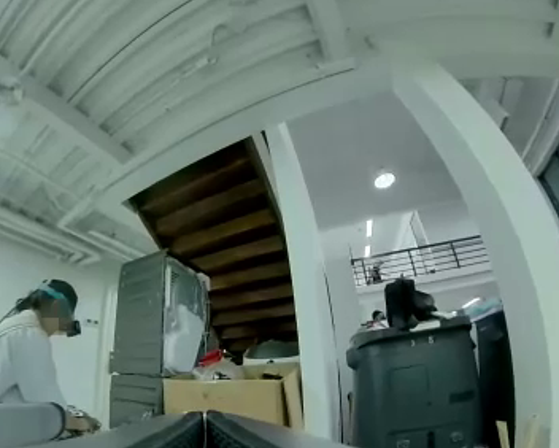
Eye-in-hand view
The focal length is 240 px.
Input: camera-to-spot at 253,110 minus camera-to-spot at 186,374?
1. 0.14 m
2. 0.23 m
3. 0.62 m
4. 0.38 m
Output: 4
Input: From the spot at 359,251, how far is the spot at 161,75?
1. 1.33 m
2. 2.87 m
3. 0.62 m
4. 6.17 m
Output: 4
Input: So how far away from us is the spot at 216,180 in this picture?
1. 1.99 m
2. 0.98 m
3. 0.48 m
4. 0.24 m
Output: 1
